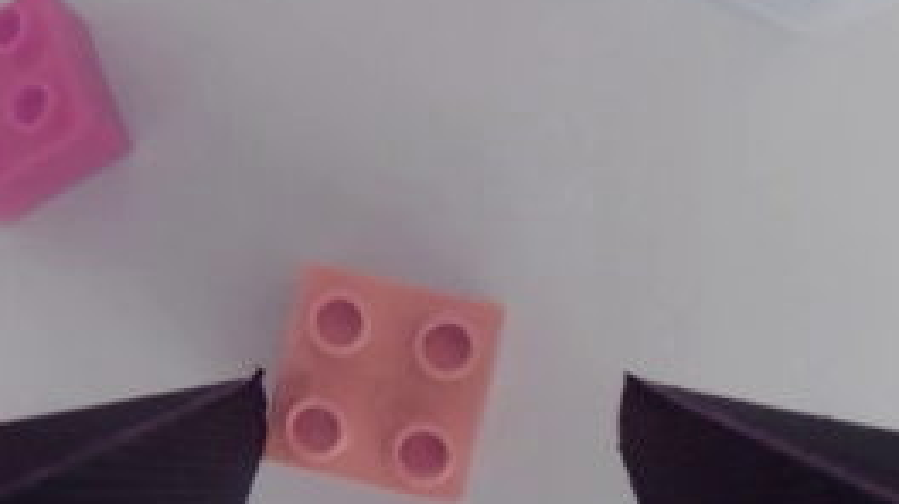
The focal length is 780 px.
The pink duplo brick located at (x=389, y=355) has a width of 0.030m.
The picture puts the pink duplo brick located at (x=389, y=355) at a depth of 0.111m.
